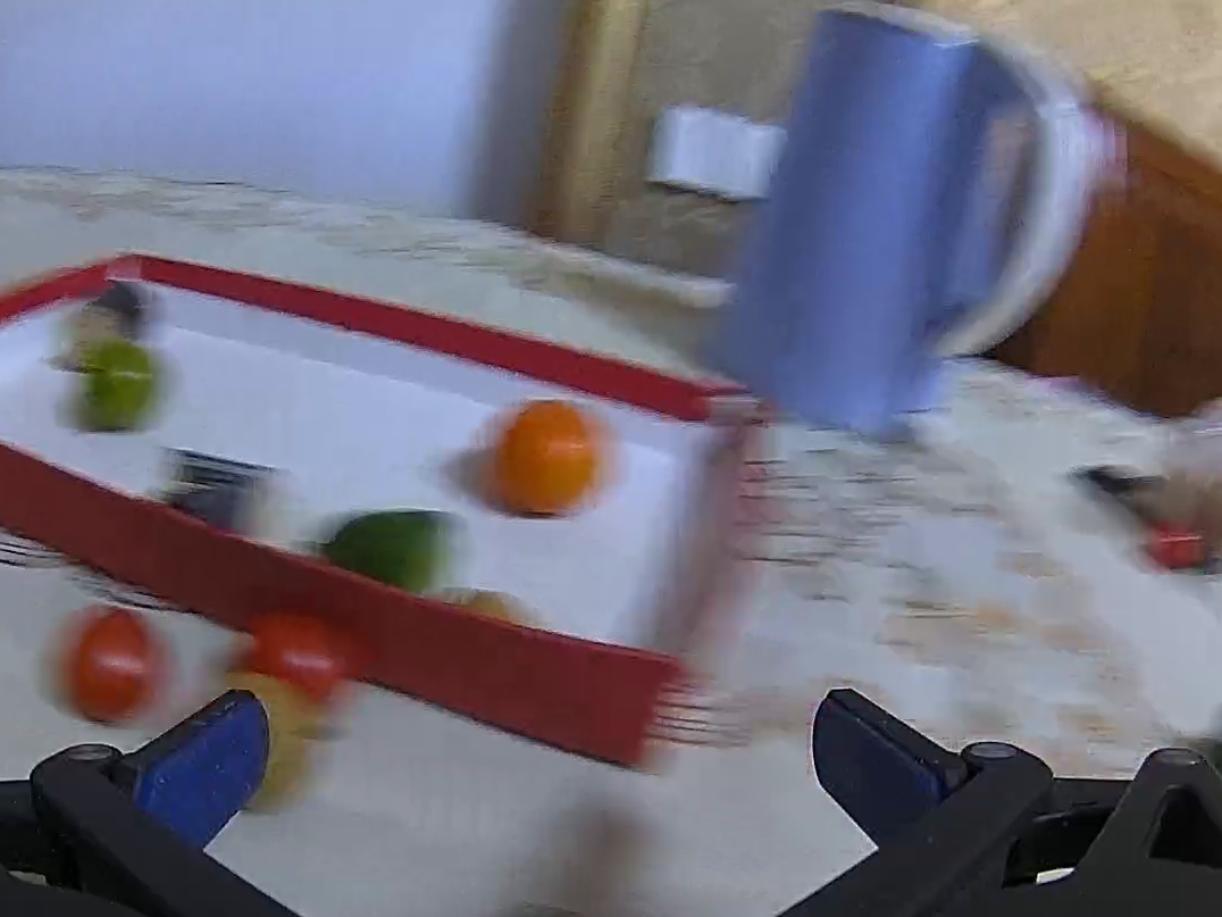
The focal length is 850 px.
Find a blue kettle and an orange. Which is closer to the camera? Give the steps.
Blue kettle: at (934, 175), depth ~ 38.1 cm
Orange: at (549, 452), depth ~ 28.2 cm
Compare the depths: 28.2 < 38.1
Answer: orange
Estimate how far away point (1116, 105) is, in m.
0.868
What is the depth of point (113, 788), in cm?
7.9
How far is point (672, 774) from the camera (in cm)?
19.8
